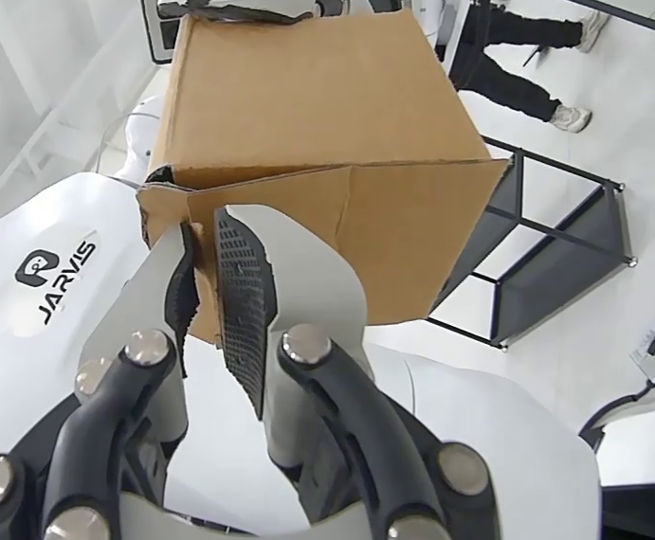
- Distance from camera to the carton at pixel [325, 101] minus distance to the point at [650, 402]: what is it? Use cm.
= -115.9
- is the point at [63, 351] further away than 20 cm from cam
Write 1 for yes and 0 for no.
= 1
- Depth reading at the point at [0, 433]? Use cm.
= 30.1
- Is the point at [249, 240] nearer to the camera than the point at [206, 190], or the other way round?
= point at [249, 240]
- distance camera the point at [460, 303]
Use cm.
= 247.9
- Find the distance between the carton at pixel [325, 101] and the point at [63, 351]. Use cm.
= 26.7
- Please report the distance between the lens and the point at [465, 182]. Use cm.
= 15.2
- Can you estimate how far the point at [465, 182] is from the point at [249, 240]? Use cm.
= 8.0
